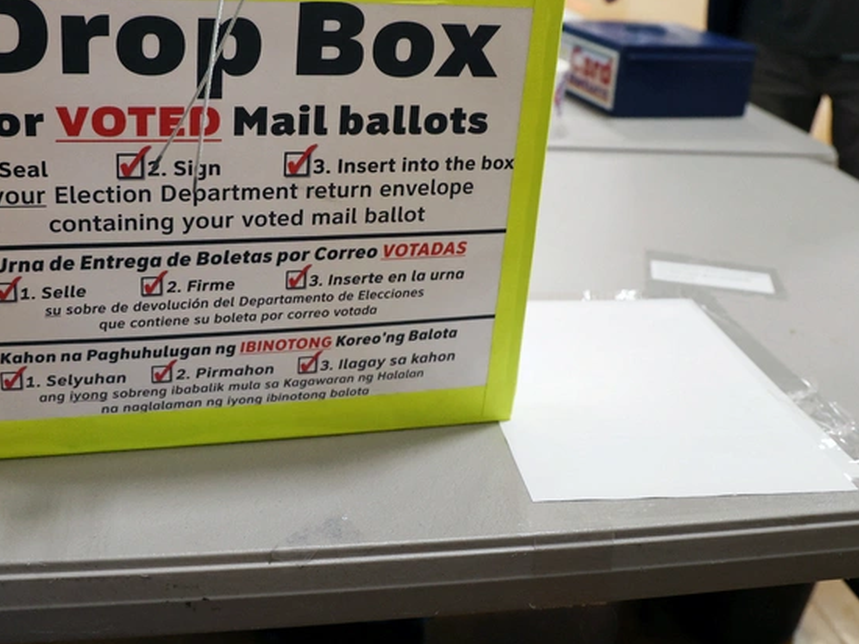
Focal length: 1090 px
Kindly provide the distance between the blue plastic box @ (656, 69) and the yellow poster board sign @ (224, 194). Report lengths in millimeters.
963 millimeters

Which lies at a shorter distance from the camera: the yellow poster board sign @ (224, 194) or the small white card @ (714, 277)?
The yellow poster board sign

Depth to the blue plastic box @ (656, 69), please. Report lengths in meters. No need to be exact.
1.48 meters

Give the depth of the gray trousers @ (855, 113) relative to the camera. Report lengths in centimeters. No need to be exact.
187 centimeters

